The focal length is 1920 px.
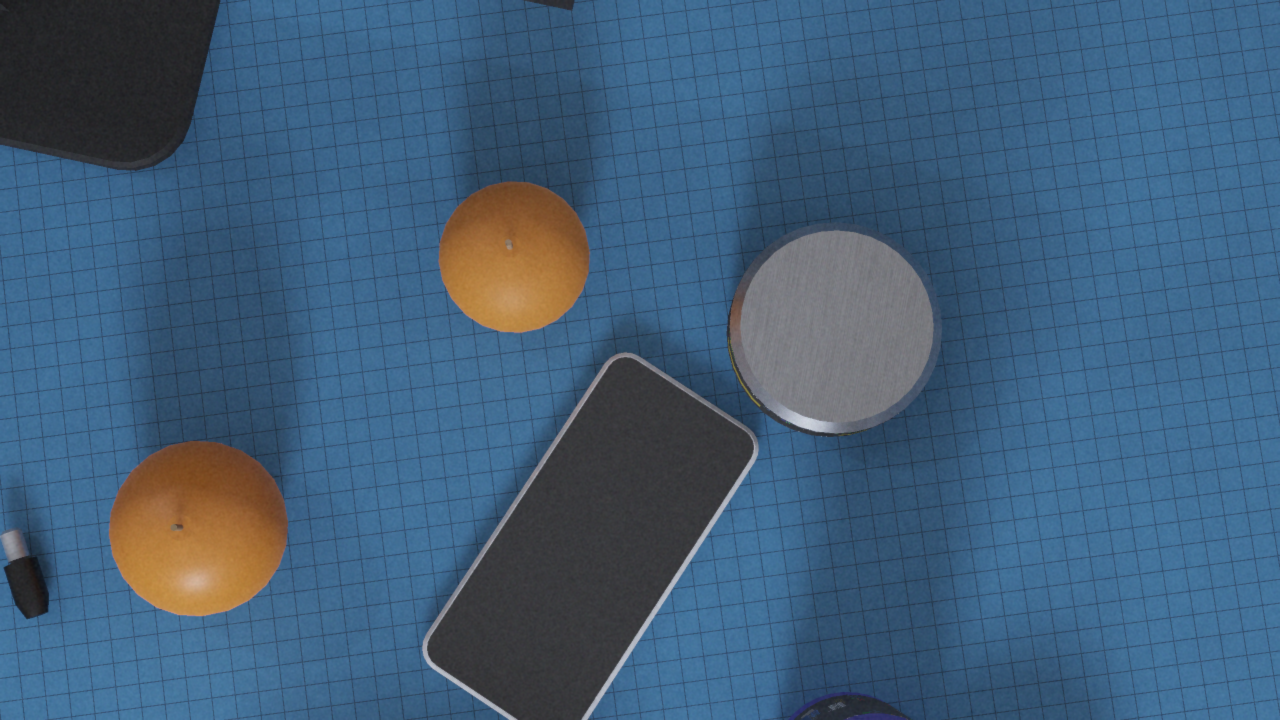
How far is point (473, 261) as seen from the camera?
0.748 m

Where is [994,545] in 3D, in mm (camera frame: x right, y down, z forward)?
(146, 76, 791)

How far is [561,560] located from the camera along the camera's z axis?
78.2 cm

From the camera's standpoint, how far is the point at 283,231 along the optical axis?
0.802 metres

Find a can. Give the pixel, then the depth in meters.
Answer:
(834, 329), 0.764 meters

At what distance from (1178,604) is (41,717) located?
1.536ft

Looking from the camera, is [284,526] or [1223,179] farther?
[1223,179]

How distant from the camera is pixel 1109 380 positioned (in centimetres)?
79.7

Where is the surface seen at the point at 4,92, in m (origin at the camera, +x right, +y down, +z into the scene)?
(-0.264, -0.111, 0.798)

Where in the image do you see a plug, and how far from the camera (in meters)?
(24, 575), 0.776 meters

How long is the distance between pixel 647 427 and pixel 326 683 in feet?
0.551

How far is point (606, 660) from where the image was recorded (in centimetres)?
77.8

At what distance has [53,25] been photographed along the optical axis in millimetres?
800

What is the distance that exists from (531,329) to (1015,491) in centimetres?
21.1

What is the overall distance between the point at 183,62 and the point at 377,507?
0.663ft

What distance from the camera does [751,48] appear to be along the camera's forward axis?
2.657 ft

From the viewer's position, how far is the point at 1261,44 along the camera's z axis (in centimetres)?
81.0

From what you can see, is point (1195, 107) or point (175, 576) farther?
point (1195, 107)
